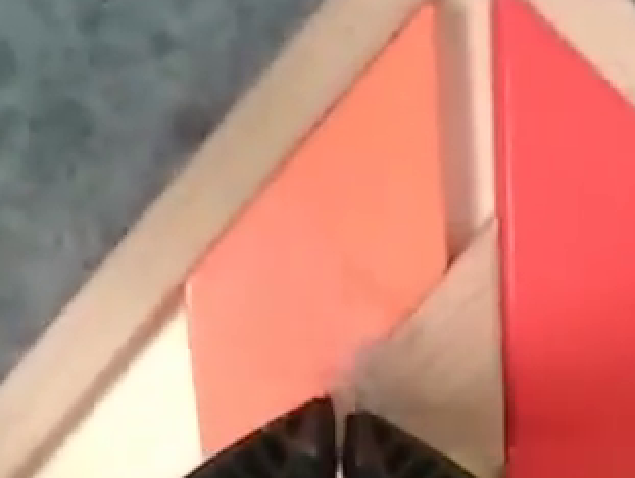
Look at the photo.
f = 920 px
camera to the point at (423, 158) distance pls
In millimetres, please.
It's about 124mm away.
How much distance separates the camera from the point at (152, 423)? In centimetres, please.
It's roughly 13.9cm from the lens.
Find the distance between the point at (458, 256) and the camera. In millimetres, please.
128mm.
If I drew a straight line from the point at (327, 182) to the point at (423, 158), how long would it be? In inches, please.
0.5in or so.
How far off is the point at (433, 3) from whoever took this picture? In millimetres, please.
Looks like 122mm.
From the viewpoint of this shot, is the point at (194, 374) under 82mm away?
No
